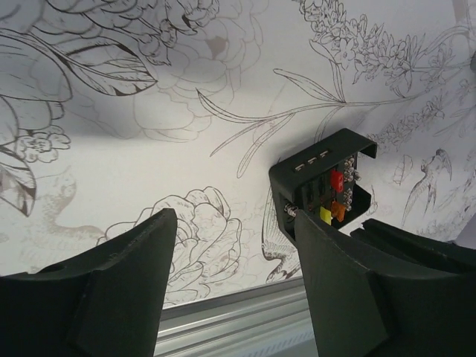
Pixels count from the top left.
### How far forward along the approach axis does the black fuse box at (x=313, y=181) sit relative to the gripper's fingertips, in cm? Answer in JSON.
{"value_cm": 6.6}

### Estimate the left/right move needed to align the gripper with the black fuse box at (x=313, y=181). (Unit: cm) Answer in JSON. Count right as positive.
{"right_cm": 6.6}

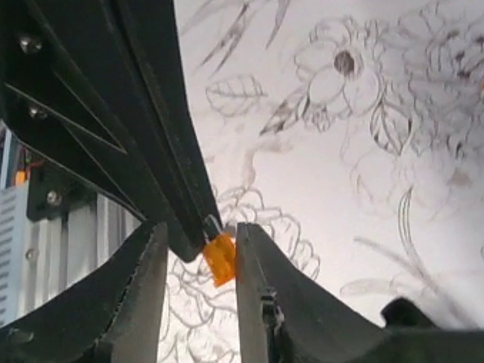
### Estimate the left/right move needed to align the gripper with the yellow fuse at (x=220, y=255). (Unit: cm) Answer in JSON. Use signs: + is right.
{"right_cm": 1.0}

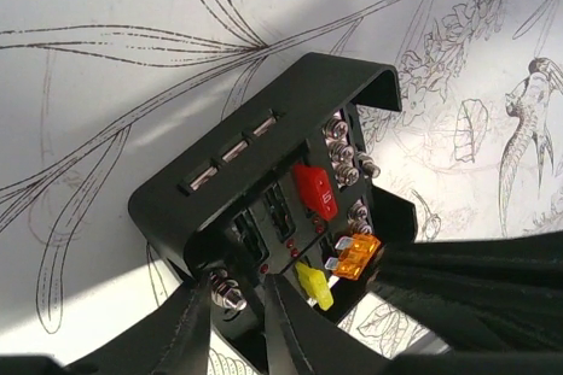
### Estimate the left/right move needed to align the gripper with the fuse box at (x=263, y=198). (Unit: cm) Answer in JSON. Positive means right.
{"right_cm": 1.3}

